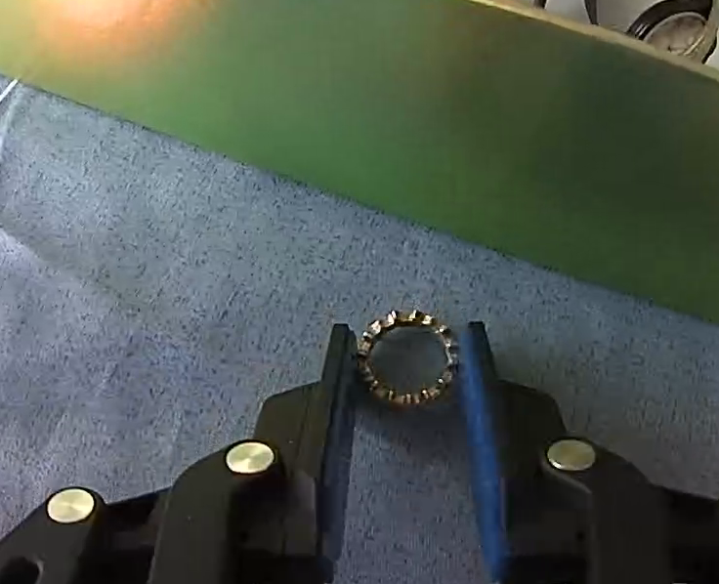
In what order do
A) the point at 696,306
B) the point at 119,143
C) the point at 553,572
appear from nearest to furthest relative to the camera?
the point at 553,572, the point at 696,306, the point at 119,143

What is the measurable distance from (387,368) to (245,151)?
0.064 metres

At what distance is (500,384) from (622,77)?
0.055 meters

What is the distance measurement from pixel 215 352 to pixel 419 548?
0.062 meters

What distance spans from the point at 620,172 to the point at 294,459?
0.072 m

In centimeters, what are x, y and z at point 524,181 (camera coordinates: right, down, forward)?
(3.2, -2.1, 11.2)

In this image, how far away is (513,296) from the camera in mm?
139

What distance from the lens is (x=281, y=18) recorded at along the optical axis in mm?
96

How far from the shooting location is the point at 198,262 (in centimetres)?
14.5

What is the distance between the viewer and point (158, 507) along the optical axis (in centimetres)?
7.8

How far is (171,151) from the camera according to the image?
0.159 meters

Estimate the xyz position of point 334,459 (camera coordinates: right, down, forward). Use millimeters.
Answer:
(-4, 25, 88)

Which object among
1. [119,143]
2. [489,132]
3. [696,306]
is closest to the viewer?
[489,132]

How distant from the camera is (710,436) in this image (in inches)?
4.83

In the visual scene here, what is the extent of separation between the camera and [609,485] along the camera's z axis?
0.073 metres

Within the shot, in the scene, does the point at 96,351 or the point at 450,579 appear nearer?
the point at 450,579

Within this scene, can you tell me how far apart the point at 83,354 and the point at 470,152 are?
10.2cm

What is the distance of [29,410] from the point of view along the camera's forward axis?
13.0 centimetres

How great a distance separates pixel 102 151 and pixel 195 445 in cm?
8.8

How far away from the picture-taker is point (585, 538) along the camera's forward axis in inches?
2.64

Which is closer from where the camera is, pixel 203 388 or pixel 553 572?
pixel 553 572

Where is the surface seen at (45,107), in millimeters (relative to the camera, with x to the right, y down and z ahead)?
(-102, -54, 168)

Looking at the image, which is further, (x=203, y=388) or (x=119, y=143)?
(x=119, y=143)
